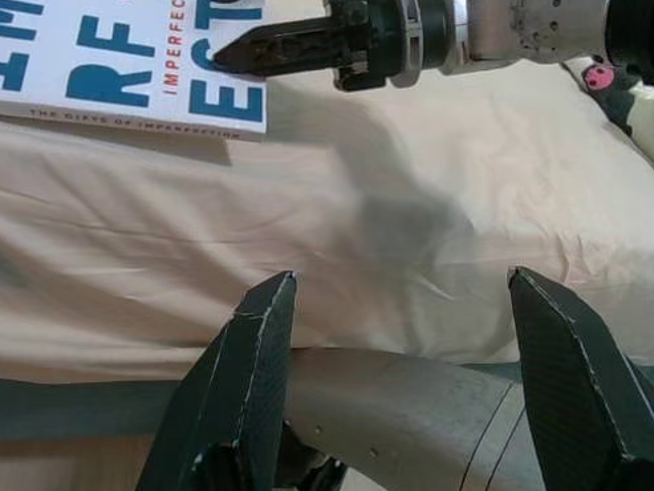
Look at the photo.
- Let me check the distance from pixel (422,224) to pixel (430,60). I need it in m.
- Straight line: 0.114 m.
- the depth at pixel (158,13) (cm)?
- Looks like 30.5 cm.
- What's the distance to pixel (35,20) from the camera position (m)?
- Pixel (35,20) sits about 0.270 m away.
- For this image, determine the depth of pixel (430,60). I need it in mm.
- Approximately 305 mm.
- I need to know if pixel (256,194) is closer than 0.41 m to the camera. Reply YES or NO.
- YES
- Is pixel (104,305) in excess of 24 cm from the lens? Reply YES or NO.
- YES
